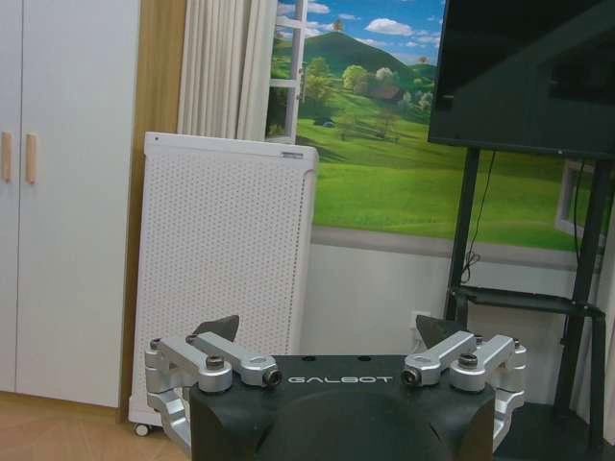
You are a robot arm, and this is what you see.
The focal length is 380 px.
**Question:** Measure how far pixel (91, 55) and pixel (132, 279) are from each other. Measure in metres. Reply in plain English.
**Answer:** It comes to 0.76 m.

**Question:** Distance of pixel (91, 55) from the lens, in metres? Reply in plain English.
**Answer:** Approximately 1.23 m.

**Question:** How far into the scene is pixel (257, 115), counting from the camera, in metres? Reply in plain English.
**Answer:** That's 1.55 m.

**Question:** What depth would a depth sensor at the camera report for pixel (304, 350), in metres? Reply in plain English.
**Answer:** It's 1.76 m away.

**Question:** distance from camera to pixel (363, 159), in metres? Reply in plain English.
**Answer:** I'd estimate 1.67 m.

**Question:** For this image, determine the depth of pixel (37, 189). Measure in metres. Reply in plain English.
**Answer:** Somewhere near 1.29 m.

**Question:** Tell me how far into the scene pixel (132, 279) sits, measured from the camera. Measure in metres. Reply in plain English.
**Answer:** The depth is 1.32 m.

